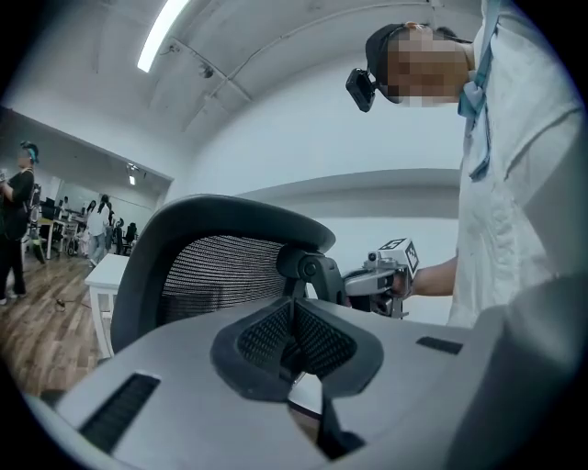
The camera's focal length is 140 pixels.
Length of the straight line joining the surface at (404, 259) and the surface at (403, 269)? 1.7cm
Is the surface at (382, 278) in front of the surface at (383, 250), as seen from the camera? Return a boolean. True
How far do you reckon the surface at (384, 251) is from the surface at (382, 305)? 9.8cm
What's the z-distance of the surface at (384, 251) from the camera? 23.3cm
Range to the surface at (404, 284)? 18.7cm
Estimate depth: the surface at (403, 269). 19.2cm
